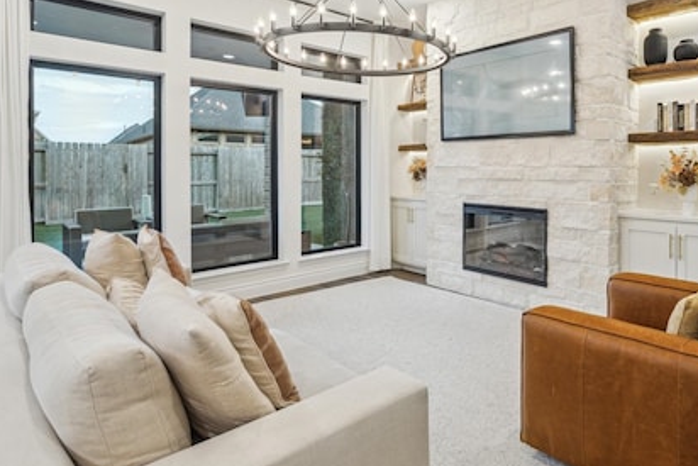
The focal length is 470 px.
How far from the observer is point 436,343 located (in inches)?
137

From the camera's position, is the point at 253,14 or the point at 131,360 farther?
the point at 253,14

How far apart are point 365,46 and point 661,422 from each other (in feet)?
16.5

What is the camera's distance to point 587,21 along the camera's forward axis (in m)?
3.44

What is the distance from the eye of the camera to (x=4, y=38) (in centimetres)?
353

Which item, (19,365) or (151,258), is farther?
(151,258)

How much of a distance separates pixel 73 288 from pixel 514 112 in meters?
3.64

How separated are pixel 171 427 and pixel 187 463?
0.10 metres

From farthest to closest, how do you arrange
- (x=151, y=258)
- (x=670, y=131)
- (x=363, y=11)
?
(x=363, y=11) > (x=670, y=131) > (x=151, y=258)

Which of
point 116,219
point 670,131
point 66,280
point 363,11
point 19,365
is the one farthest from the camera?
point 363,11

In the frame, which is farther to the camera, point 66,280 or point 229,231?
point 229,231

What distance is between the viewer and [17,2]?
3.55 meters

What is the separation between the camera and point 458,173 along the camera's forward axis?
4.72 m

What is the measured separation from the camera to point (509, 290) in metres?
4.29

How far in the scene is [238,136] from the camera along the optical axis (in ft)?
16.1

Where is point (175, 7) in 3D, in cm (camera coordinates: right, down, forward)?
(-150, -202, 428)

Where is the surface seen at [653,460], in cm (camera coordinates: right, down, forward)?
(107, 79, 157)

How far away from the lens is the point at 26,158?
12.1ft

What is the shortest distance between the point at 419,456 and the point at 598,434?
2.57ft

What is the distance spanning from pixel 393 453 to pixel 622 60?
3.56 meters

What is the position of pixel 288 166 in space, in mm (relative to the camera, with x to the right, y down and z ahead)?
(-594, -722, 5059)

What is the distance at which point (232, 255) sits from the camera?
500cm

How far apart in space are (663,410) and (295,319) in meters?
3.06
